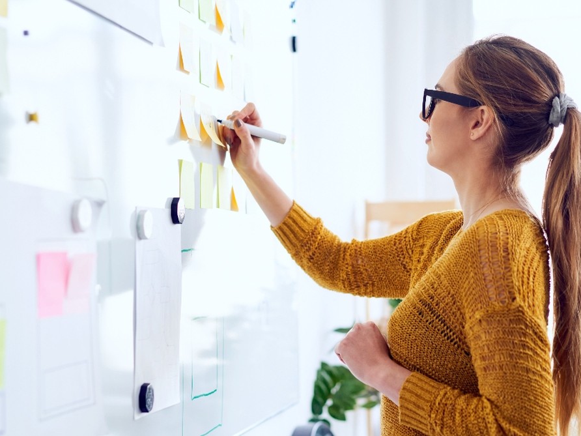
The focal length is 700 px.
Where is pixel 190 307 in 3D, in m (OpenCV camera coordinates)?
(-0.17, 0.15, 1.17)

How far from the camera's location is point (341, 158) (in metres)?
2.46

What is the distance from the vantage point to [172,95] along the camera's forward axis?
1.11m

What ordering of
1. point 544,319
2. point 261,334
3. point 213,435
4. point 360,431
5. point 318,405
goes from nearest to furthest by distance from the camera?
1. point 544,319
2. point 213,435
3. point 261,334
4. point 318,405
5. point 360,431

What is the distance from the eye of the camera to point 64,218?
84cm

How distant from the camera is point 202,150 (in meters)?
1.22

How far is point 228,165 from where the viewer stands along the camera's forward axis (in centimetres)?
134

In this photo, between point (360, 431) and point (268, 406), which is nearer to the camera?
point (268, 406)

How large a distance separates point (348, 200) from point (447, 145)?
1.38 metres

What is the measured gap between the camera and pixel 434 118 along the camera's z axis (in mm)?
1232

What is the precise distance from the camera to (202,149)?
1.21 metres

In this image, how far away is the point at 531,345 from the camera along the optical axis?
0.95m

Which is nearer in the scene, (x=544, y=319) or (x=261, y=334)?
(x=544, y=319)

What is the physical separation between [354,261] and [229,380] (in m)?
0.33

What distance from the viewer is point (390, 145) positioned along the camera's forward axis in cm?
306

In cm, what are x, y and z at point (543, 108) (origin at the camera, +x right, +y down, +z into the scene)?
(40, -18, 113)

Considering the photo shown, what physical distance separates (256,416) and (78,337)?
0.71m

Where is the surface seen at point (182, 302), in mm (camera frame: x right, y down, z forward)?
(-175, 136, 1142)

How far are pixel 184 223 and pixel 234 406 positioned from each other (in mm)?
415

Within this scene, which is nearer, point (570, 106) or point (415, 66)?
point (570, 106)

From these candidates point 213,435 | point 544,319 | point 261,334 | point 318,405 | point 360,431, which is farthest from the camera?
point 360,431

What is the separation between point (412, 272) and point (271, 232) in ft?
1.25

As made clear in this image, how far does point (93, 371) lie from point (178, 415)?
27cm
